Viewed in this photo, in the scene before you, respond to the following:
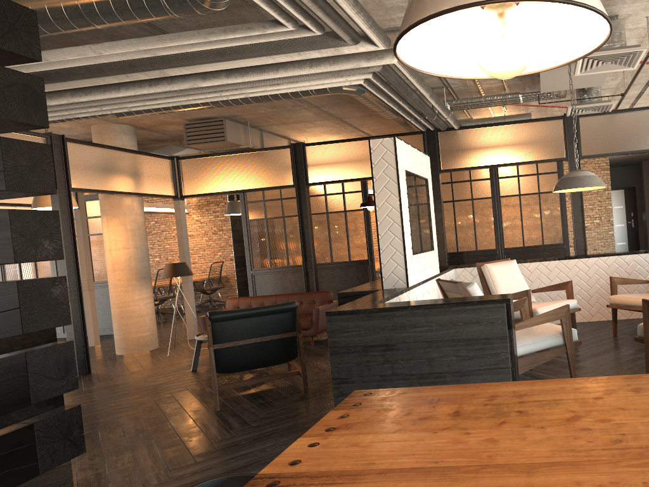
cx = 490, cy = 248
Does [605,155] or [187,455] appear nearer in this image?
[187,455]

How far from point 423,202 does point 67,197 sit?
424cm

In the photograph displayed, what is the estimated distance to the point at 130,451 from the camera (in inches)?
138

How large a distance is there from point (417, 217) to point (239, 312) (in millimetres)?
1728

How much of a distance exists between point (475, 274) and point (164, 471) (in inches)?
162

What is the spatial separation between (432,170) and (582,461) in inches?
264

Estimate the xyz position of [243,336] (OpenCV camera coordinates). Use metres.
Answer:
(-2.07, 0.73, 4.39)

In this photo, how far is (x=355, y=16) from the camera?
3.41m

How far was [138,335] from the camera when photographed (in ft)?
23.5

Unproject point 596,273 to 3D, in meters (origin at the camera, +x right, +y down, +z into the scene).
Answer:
(1.30, 0.31, 6.58)

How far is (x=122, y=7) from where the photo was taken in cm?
321

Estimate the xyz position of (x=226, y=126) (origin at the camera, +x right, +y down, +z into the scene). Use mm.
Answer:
(-3592, -1654, 7133)

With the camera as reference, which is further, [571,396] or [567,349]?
[567,349]

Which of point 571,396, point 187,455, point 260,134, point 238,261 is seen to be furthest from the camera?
point 238,261

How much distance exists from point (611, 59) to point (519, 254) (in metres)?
4.10

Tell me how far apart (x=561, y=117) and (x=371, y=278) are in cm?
400

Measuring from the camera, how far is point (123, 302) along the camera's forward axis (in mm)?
7096

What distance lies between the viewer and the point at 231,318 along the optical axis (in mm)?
4264

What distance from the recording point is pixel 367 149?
7573 mm

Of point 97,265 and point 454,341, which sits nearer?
point 454,341

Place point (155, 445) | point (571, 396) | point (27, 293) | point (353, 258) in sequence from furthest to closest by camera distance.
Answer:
point (353, 258)
point (155, 445)
point (27, 293)
point (571, 396)

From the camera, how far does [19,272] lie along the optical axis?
30.7ft

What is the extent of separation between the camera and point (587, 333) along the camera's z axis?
19.5ft
